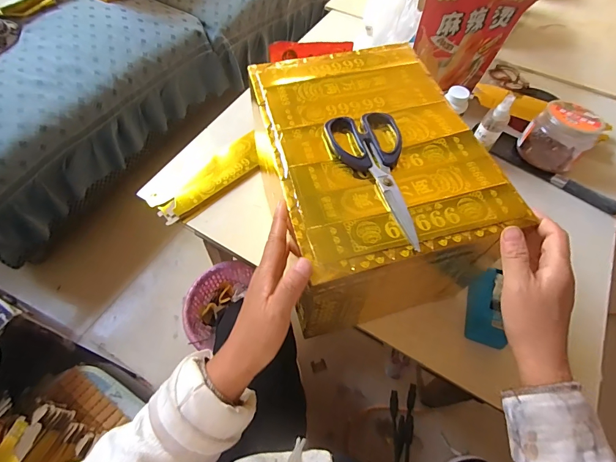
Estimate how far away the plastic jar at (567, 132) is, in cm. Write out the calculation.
Edge pixels: (585, 108), (532, 165)
True size ≈ 15.3 cm
Size in the image = √((585 − 532)² + (165 − 108)²) = 78 px
Focal length ≈ 350 px
Distance from the camera = focal length × true size ÷ size in the image = 350 × 15.3 ÷ 78 = 68.7 cm
